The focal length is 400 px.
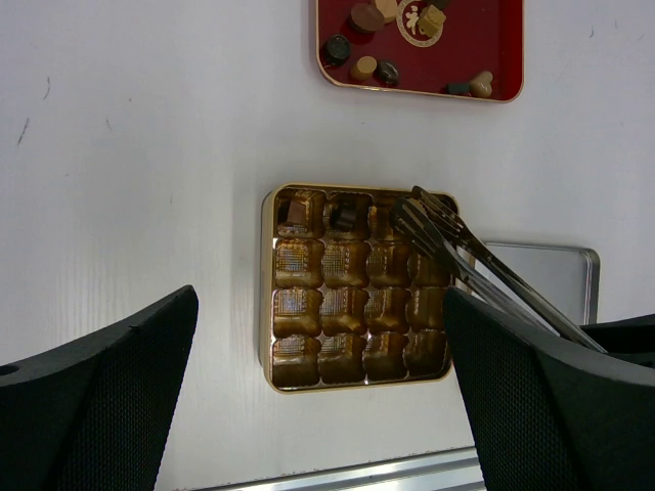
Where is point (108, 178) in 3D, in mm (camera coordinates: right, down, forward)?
(-190, -60, 345)

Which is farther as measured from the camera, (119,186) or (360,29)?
(360,29)

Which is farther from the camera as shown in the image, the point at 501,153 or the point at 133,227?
the point at 501,153

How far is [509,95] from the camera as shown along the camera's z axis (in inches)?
17.51

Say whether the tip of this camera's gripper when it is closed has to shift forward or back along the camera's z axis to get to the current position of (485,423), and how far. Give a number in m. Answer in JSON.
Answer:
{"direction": "back", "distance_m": 0.037}

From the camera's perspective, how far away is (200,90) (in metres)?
0.364

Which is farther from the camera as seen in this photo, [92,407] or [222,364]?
[222,364]

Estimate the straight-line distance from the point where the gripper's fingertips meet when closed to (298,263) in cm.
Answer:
23.4

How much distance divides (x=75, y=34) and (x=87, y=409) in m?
0.369

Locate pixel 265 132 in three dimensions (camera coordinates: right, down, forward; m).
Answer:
(-0.060, -0.110, 0.382)

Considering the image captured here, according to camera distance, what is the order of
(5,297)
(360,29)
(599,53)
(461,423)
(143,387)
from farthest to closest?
(599,53) → (461,423) → (360,29) → (5,297) → (143,387)

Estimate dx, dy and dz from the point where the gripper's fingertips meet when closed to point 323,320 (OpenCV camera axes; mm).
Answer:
(-1, 52, 237)

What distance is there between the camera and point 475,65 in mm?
444

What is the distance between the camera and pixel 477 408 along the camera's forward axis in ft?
0.387

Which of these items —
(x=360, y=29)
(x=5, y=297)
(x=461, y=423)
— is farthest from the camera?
(x=461, y=423)

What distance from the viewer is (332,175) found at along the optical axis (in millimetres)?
402

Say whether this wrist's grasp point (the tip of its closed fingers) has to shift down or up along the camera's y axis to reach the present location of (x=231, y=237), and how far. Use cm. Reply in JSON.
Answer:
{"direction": "up", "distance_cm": 2.8}

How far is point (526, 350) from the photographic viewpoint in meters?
0.090

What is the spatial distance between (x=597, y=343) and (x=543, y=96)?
322mm

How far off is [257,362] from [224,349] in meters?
0.034

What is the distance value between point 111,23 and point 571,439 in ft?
1.383

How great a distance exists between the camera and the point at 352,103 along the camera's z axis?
406mm

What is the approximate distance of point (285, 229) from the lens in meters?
0.364

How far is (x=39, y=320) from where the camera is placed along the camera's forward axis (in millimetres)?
333

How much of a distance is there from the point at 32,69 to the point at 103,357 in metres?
0.353

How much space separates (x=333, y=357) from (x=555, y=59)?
43.5cm

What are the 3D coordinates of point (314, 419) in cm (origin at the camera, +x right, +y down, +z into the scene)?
(-1.4, 17.4, 40.6)
